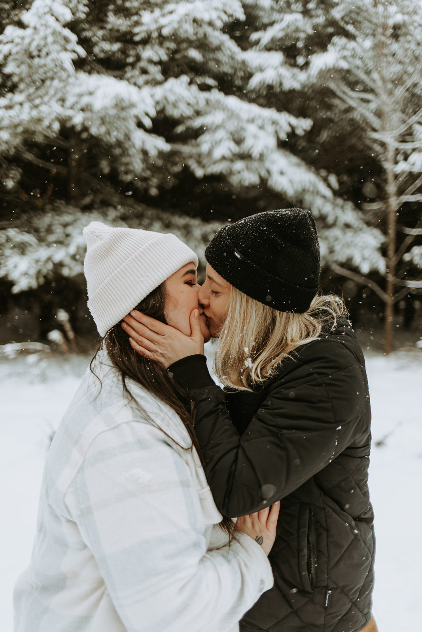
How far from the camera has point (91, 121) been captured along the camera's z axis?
4469 millimetres

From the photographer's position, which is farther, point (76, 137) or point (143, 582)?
point (76, 137)

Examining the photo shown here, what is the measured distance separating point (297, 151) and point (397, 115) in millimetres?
1346

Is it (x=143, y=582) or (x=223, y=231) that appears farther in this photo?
(x=223, y=231)

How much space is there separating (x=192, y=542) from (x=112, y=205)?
4.43 metres

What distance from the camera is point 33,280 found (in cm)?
467

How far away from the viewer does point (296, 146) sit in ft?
16.2

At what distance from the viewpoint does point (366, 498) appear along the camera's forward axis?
152cm

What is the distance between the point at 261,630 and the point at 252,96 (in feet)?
16.8

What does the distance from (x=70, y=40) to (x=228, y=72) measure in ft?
5.94

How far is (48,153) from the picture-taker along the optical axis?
15.8 ft

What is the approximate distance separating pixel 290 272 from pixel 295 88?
4235mm

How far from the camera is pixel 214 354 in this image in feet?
6.38

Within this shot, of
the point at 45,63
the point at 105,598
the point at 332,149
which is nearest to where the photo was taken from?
the point at 105,598

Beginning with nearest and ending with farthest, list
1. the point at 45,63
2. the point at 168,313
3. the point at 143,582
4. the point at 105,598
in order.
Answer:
the point at 143,582, the point at 105,598, the point at 168,313, the point at 45,63

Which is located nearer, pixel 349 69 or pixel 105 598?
pixel 105 598

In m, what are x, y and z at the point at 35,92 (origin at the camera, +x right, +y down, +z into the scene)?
(-1.92, -2.46, 4.31)

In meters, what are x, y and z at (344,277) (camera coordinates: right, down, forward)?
(1.79, -0.52, 5.27)

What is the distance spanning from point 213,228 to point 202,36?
221 centimetres

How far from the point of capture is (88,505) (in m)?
1.05

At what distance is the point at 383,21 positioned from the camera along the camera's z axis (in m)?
4.71

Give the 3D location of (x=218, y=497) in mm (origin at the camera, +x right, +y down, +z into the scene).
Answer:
(24, 568, 1228)

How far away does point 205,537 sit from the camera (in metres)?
1.32
